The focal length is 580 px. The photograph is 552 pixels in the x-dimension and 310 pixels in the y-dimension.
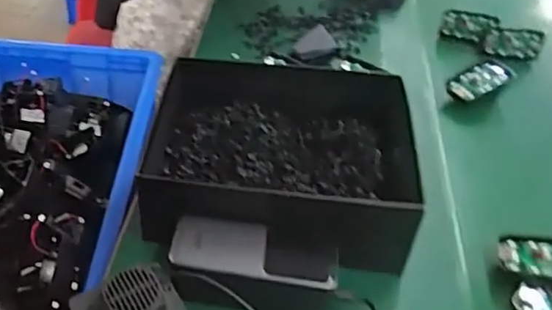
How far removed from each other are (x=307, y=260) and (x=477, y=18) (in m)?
0.498

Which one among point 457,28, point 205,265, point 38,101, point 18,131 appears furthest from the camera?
point 457,28

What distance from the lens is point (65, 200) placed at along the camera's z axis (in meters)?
0.607

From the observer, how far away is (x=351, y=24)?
0.860m

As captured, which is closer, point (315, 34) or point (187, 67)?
point (187, 67)

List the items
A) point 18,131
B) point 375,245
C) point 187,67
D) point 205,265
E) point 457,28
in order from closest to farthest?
point 205,265 → point 375,245 → point 187,67 → point 18,131 → point 457,28

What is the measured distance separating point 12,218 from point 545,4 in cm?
133.9

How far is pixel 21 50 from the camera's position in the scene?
0.804m

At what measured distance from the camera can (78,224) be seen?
0.575 m

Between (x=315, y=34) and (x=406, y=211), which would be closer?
(x=406, y=211)

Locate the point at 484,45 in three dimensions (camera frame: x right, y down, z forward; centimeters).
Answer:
(27.5, -15.1, 84.0)

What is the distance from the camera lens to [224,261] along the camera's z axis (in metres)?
0.464

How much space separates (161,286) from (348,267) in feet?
0.577

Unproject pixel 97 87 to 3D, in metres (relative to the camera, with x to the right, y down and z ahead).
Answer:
(-0.270, -0.102, 0.840)

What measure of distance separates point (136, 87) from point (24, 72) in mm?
168

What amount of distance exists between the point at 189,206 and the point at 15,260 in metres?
0.193

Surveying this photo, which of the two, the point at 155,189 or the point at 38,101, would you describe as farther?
the point at 38,101

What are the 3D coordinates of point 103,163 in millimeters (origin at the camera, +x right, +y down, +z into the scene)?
(-226, 11, 733)

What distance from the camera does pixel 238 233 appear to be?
0.482 meters

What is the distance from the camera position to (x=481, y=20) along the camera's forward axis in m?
0.845

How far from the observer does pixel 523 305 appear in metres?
0.511

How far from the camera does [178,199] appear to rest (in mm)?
485

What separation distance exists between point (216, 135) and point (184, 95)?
0.192ft
